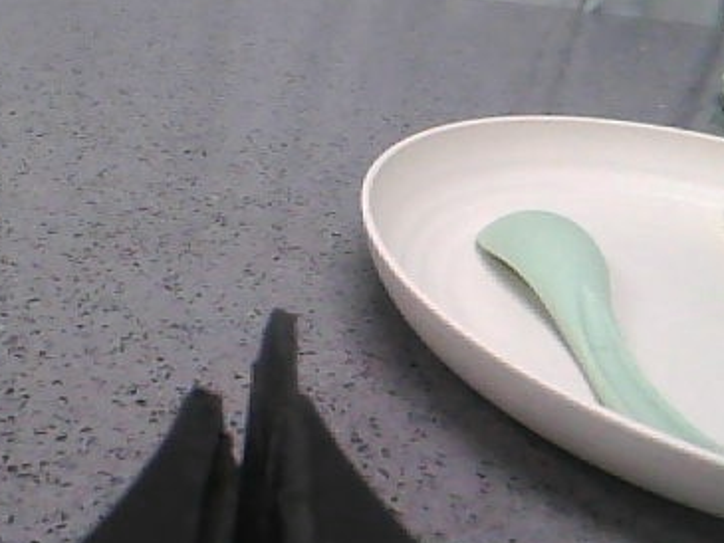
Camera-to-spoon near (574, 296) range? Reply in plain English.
The camera is separated from the spoon near (574, 296) by 30.4 cm.
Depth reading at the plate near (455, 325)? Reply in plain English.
The plate near (455, 325) is at a depth of 24.8 cm.
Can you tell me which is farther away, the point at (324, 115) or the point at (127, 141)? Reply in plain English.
From the camera's viewpoint, the farther of the point at (324, 115) and the point at (127, 141) is the point at (324, 115).
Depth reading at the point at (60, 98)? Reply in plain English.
The photo places the point at (60, 98) at a depth of 42.1 cm.
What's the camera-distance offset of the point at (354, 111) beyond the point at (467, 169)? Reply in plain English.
The point at (354, 111) sits deeper in the scene than the point at (467, 169), by 9.5 cm.
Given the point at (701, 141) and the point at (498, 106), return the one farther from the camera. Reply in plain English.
Comparing the point at (498, 106) and the point at (701, 141), the more distant object is the point at (498, 106).
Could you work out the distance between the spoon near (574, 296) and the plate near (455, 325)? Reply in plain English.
The vector from the spoon near (574, 296) to the plate near (455, 325) has a length of 6.9 cm.
